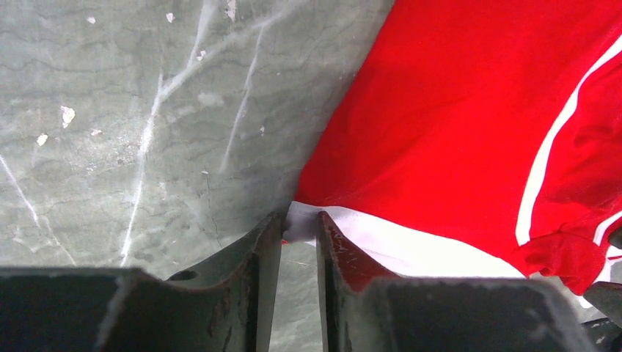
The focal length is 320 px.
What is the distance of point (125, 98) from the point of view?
0.363ft

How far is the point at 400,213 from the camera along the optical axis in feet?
0.549

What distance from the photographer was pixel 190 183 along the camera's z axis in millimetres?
133

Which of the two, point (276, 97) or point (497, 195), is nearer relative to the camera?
point (276, 97)

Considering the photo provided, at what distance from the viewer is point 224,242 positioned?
0.151 meters

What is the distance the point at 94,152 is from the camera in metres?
0.116

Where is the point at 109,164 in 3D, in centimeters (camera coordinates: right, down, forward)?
(-7.7, -0.5, 12.0)

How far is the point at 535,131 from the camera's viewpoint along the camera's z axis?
6.35 inches

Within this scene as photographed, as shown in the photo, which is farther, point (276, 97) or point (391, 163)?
point (391, 163)

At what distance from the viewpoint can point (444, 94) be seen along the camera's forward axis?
0.139m

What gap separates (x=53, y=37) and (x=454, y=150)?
0.539 ft

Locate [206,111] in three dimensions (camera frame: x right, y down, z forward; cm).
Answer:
(-3.9, -2.5, 12.0)

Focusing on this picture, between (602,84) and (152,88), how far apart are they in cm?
21.1

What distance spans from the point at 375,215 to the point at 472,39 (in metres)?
0.090

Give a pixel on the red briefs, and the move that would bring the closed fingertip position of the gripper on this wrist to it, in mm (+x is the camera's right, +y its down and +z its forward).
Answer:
[455, 125], offset (74, -42, -1)

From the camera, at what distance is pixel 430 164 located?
156 mm

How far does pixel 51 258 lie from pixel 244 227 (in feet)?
0.265

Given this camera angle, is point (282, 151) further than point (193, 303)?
Yes
